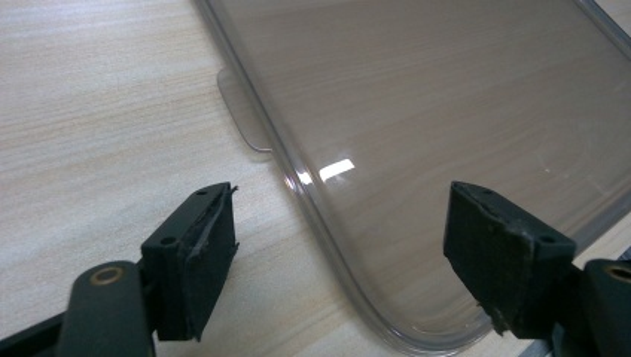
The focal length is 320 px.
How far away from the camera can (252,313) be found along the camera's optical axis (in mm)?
145

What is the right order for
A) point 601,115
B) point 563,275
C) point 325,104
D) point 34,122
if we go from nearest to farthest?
1. point 563,275
2. point 34,122
3. point 325,104
4. point 601,115

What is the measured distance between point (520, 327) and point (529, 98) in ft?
0.799

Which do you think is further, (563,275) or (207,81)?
(207,81)

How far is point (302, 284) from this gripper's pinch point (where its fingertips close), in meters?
0.064

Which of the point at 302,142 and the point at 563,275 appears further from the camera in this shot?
the point at 302,142

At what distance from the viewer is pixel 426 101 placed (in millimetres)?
222

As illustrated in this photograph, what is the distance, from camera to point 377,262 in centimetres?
16.8

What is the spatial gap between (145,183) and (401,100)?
16.1 centimetres

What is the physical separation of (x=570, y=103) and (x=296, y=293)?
0.919ft

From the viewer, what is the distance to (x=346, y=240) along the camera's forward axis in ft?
0.551

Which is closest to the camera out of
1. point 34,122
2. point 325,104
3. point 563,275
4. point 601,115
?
point 563,275

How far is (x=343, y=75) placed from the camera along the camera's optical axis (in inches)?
8.24

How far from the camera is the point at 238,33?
198mm

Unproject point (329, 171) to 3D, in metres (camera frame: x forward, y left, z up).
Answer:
(0.180, -0.008, 0.004)

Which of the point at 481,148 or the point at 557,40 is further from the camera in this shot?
the point at 557,40

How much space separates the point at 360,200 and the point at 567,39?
0.981ft

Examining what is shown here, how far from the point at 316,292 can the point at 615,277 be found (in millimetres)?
117

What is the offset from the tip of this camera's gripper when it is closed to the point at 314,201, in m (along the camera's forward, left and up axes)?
(0.059, 0.010, -0.005)

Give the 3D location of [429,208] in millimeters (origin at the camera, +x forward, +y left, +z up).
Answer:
(189, -66, -18)

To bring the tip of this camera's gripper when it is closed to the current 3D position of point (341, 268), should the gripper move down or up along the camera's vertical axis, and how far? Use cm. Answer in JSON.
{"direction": "down", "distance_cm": 3.8}

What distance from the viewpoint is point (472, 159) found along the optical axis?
213 millimetres

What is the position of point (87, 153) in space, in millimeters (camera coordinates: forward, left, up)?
(150, 107, 12)

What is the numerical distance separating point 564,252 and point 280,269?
11.7cm

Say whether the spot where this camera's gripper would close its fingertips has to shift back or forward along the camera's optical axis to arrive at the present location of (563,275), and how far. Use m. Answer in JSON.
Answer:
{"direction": "back", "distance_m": 0.045}

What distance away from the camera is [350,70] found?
0.213 metres

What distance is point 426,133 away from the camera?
0.211 m
